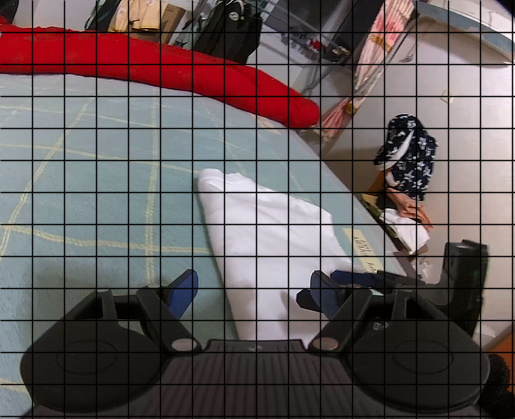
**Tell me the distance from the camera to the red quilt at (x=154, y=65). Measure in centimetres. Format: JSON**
{"answer_cm": 56.2}

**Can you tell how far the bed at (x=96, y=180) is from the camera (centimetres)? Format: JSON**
{"answer_cm": 24.8}

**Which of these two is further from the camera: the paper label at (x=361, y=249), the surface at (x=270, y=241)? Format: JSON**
{"answer": "paper label at (x=361, y=249)"}

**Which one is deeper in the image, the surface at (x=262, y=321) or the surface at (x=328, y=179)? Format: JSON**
{"answer": "surface at (x=328, y=179)"}

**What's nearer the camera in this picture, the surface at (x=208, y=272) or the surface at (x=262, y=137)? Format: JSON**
{"answer": "surface at (x=208, y=272)"}

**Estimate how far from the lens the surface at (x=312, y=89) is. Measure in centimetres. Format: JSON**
{"answer_cm": 214.4}

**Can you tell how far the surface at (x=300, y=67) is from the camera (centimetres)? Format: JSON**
{"answer_cm": 225.7}

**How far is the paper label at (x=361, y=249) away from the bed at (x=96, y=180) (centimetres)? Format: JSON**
{"answer_cm": 47.9}

